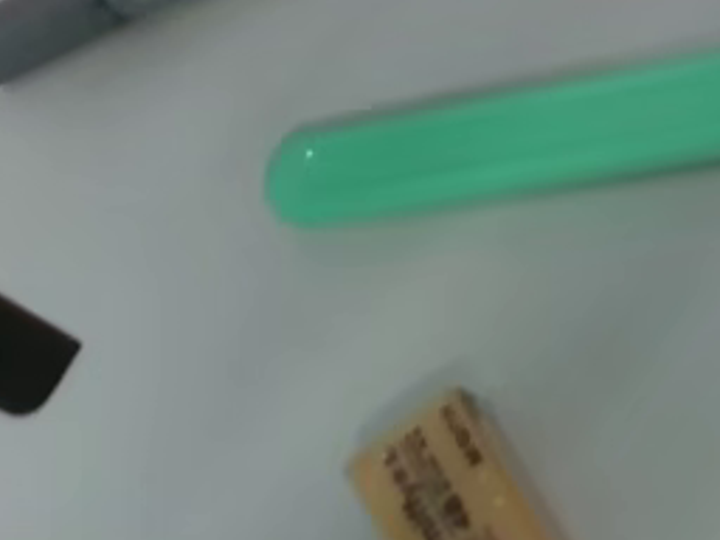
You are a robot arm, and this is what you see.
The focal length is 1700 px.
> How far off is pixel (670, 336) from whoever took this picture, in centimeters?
24.5 centimeters, roughly.
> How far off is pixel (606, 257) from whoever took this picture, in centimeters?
25.3 centimeters, roughly.
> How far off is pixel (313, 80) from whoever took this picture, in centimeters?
28.6 centimeters, roughly.
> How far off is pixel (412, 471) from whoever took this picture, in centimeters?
24.7 centimeters, roughly.
